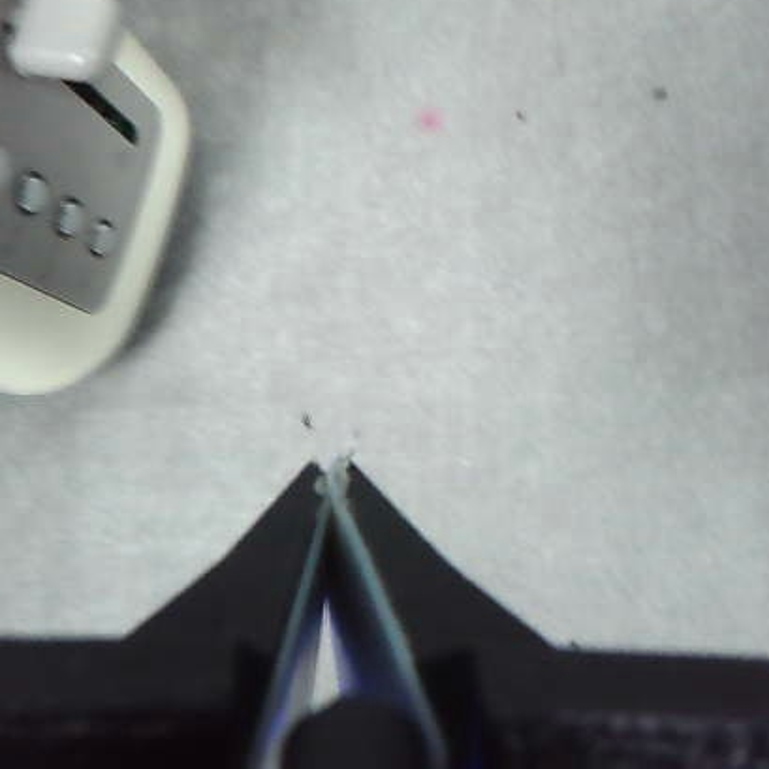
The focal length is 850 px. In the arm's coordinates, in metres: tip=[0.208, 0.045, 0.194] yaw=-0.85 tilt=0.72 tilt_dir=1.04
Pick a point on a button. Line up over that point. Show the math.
Button: at (64, 31)
Going straight down, the gripper lands at: (476, 536)
Offset right in the picture: about -0.089 m
Offset up in the picture: about 0.125 m
Picture right, in the arm's axes = (cos(yaw), sin(yaw)) = (cos(-0.85), sin(-0.85)) = (0.660, -0.751)
Picture up, in the arm's axes = (-sin(yaw), cos(yaw)) = (0.751, 0.660)
Move = offset right * picture right + offset up * picture up = -0.089 * (0.660, -0.751) + 0.125 * (0.751, 0.660) = (0.035, 0.149) m
New position = tip + move = (0.208, 0.045) + (0.035, 0.149) = (0.243, 0.194) m
Length of the move = sqrt(0.035^2 + 0.149^2) = 0.153 m
Lined up already (within 0.02 m)? 0.153 >= 0.02, so no
